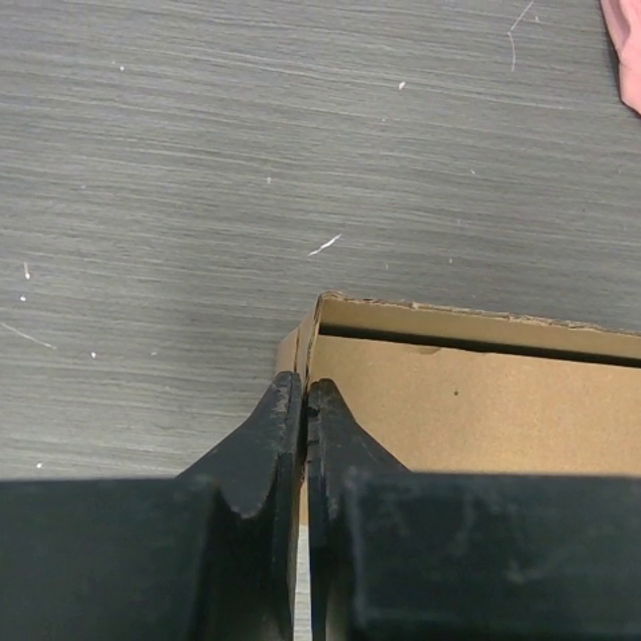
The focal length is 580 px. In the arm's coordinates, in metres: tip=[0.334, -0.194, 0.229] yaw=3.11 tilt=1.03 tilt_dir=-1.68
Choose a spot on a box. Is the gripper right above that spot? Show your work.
Box: pixel (486, 393)
Spot straight below the gripper: (266, 403)
Error right in the image ~ 0.062 m
Error up in the image ~ 0.000 m
Image right, in the arm's axes = (cos(yaw), sin(yaw)) = (cos(3.11), sin(3.11)) = (-1.000, 0.032)
Image up, in the arm's axes = (-sin(yaw), cos(yaw)) = (-0.032, -1.000)
Move = error right * image right + error up * image up = 0.062 * (-1.000, 0.032) + 0.000 * (-0.032, -1.000) = (-0.062, 0.002) m
New position = tip + move = (0.334, -0.194) + (-0.062, 0.002) = (0.272, -0.192) m
Length of the move = sqrt((-0.062)**2 + 0.002**2) = 0.062 m
Lined up (within 0.02 m)? 0.062 >= 0.02, so no
